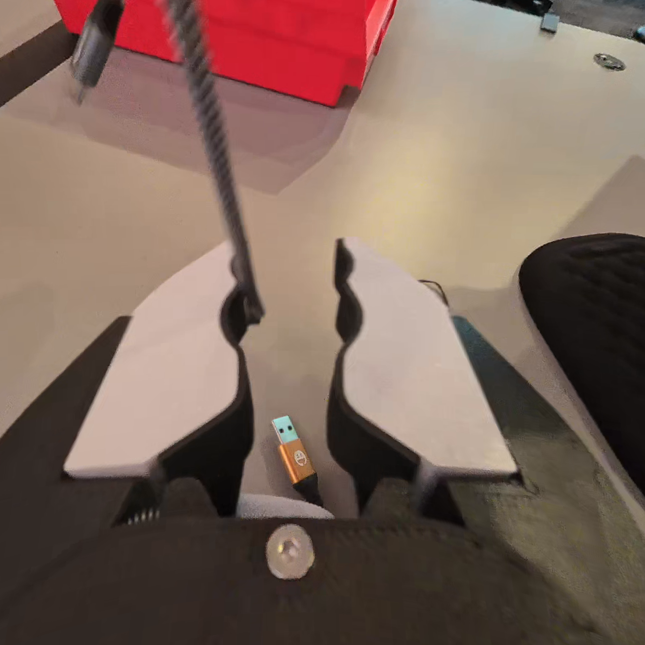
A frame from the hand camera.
Input: Tell me if the orange USB plug at column 293, row 453 is farther away than the red divided bin at column 255, row 7.
Output: nope
Input: Which sits in front relative to the camera, the grey table at column 459, row 161 or point column 240, row 429?
Output: point column 240, row 429
Input: point column 192, row 238 further than 0.15m from cam
Output: yep
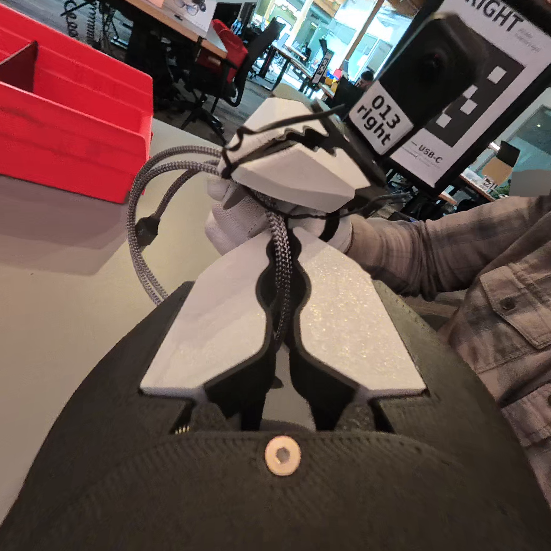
Input: Tell me if point column 511, row 8 is farther away than the red bin at column 38, row 121.
Output: yep
Input: Which sits in front relative to the camera, point column 210, row 29 or point column 62, row 306?
Output: point column 62, row 306
Input: point column 122, row 237 further than 0.1m from cam
Output: yep
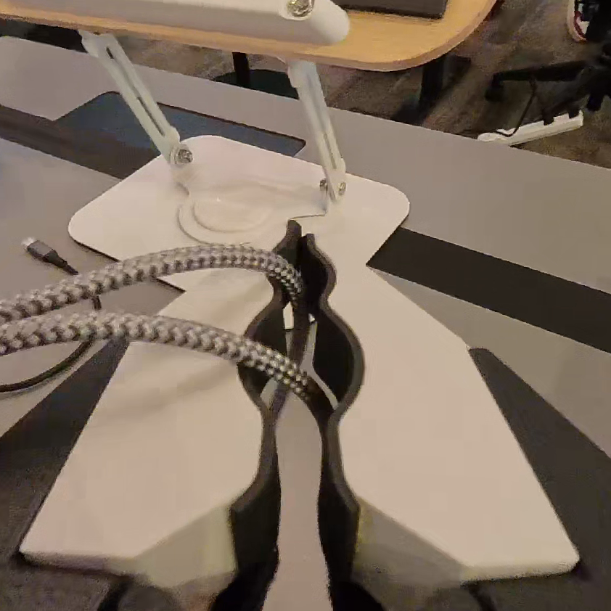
Input: Tell me if point column 366, row 140 is farther away than the loose plug at column 43, row 249.
Output: yep
Input: Which sits in front relative to the camera, the white stand at column 243, row 199 or point column 585, row 145?
Output: the white stand at column 243, row 199
Input: point column 590, row 104 further than 3m from cam
Output: nope
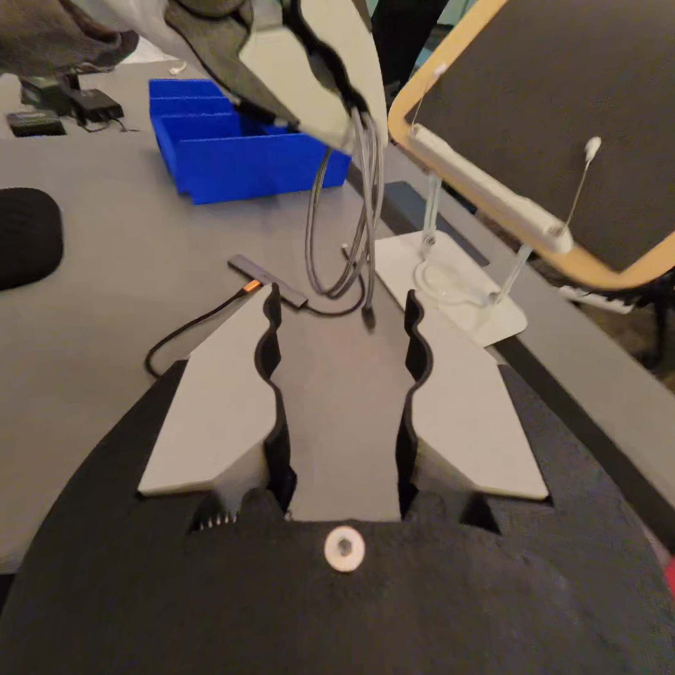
Input: Tell me if point column 193, row 214 is farther away than point column 112, row 481.
Output: yep
Input: Which sits in front relative to the camera, point column 667, row 132 or point column 551, row 275?
Output: point column 667, row 132
Input: point column 554, row 60 further than 0.7m from cam
Output: nope
